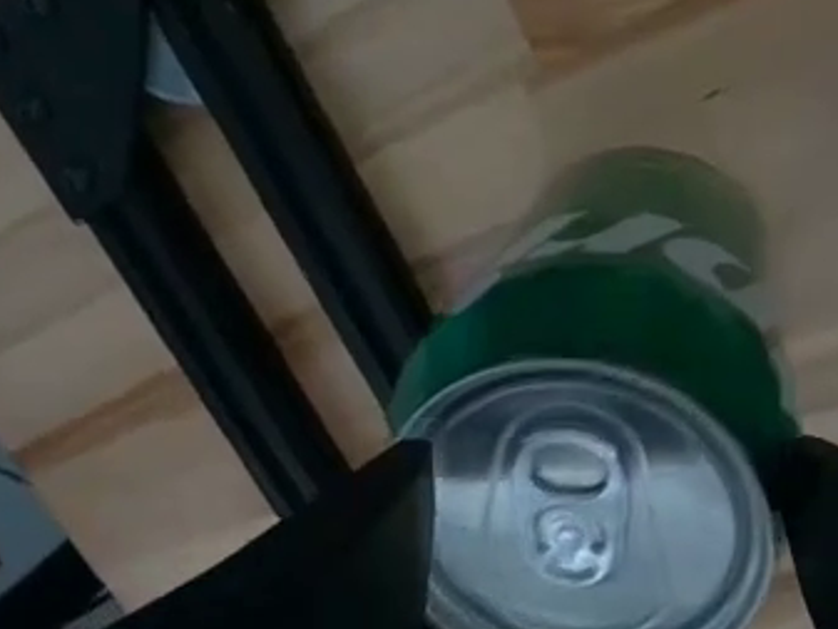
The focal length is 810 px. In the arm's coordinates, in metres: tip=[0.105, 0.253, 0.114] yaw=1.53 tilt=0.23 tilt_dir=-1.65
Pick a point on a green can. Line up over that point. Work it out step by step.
Green can: pixel (595, 478)
Where the gripper would land: (602, 476)
Gap right in the picture ≈ 0.000 m
Gap up in the picture ≈ 0.000 m
Picture right, in the arm's axes = (cos(yaw), sin(yaw)) = (cos(1.53), sin(1.53)) = (0.041, 0.999)
Picture up, in the arm's axes = (-sin(yaw), cos(yaw)) = (-0.999, 0.041)
Move = gap right × picture right + gap up × picture up = 0.000 × (0.041, 0.999) + 0.000 × (-0.999, 0.041) = (0.000, 0.000) m
Target = tip + move = (0.105, 0.253) + (0.000, 0.000) = (0.105, 0.253) m
Distance to move = √(0.000² + 0.000²) = 0.000 m
Lined up to begin with (within 0.02 m)? 0.000 < 0.02, so yes
